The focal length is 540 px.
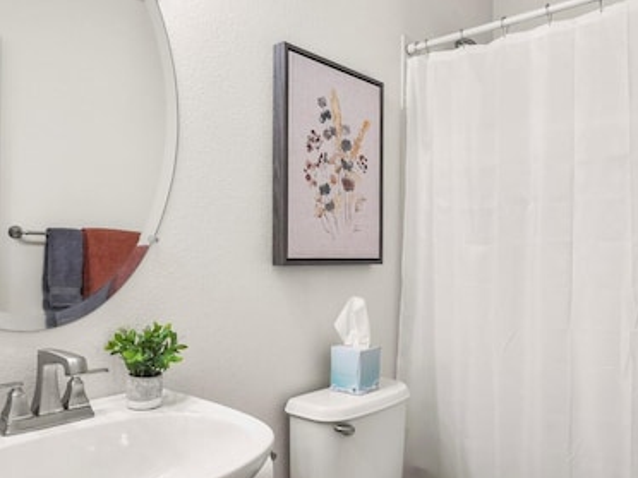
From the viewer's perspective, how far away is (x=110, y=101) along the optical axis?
1250 millimetres

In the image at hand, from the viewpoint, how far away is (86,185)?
121 centimetres

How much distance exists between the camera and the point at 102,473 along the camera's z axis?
3.44 ft

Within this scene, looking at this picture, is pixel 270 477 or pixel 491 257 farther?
pixel 491 257

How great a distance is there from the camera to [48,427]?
1.02 meters

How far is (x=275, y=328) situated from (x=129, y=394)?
0.50m

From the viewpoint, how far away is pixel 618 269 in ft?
5.03

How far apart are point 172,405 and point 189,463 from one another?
0.14 m

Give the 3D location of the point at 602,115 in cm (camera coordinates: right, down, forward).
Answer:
(85, -37, 158)

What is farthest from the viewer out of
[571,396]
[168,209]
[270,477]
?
[571,396]

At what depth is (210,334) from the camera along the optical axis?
1.40 m

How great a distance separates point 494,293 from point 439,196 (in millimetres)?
402

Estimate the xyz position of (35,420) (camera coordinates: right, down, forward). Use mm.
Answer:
(-515, 333, 1017)

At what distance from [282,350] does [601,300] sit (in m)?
0.96

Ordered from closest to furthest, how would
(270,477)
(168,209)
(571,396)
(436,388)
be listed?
1. (270,477)
2. (168,209)
3. (571,396)
4. (436,388)

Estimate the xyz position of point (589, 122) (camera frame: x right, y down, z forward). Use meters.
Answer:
(0.82, -0.35, 1.59)

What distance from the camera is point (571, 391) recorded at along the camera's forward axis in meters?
1.60

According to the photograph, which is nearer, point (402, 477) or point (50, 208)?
point (50, 208)

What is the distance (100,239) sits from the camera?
121cm

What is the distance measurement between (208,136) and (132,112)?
0.64 feet

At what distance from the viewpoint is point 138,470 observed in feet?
3.56

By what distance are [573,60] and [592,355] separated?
35.7 inches

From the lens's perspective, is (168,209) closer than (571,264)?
Yes
